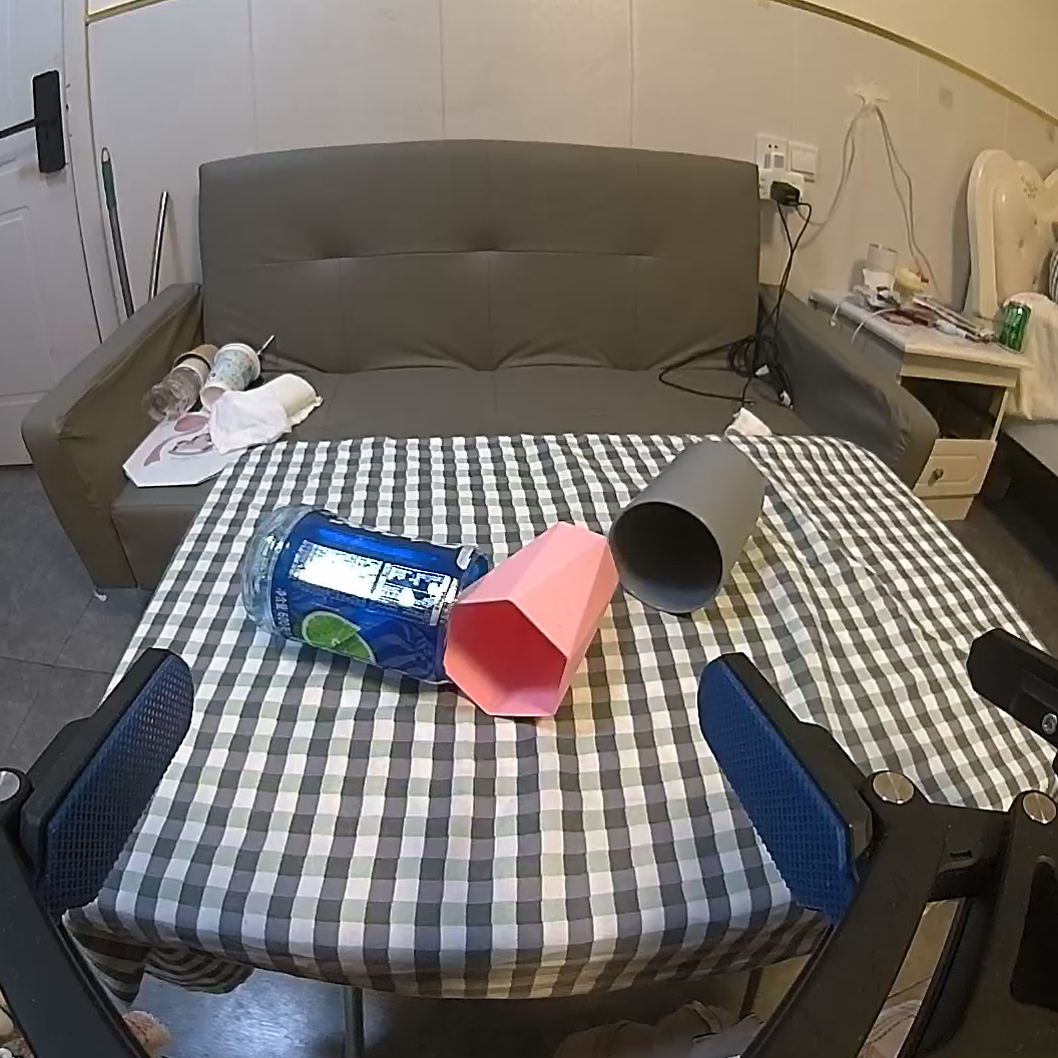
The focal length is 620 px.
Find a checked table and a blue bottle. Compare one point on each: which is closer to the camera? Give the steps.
Checked table: at (468, 798), depth ≈ 23.9 cm
Blue bottle: at (358, 592), depth ≈ 27.3 cm
Compare the depths: 23.9 < 27.3
Closer to the camera: checked table
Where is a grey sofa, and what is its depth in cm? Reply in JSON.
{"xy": [478, 317], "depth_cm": 118.2}
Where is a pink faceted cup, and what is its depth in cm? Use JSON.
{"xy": [533, 617], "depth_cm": 25.0}
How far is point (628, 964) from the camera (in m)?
0.179
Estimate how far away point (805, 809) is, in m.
0.066
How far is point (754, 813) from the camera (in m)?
0.080
